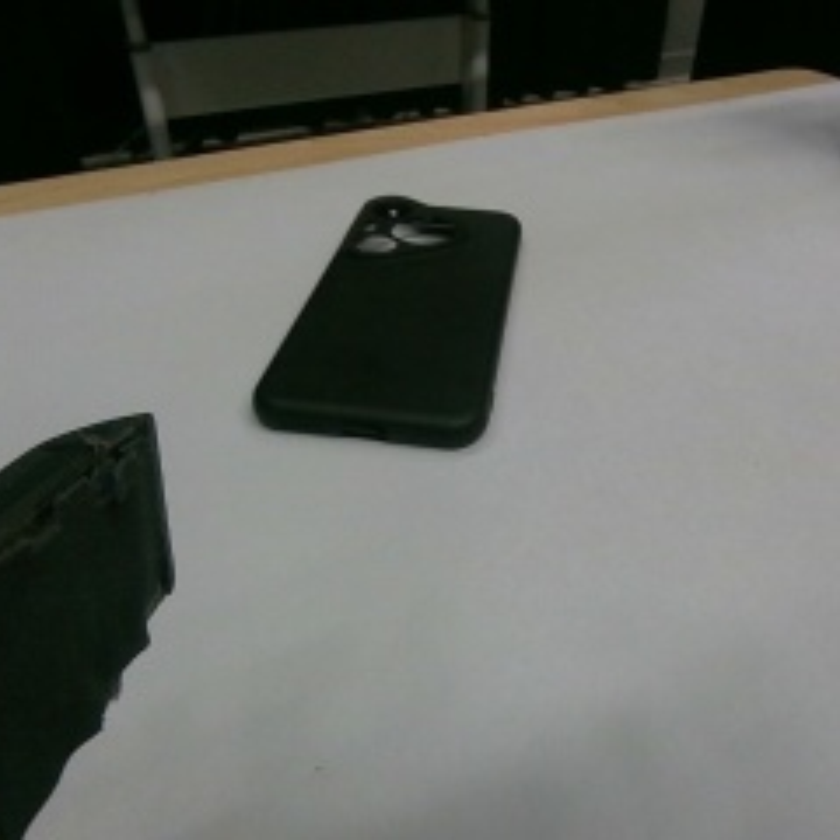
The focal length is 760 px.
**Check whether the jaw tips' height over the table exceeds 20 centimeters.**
no

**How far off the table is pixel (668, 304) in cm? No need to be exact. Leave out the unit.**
0

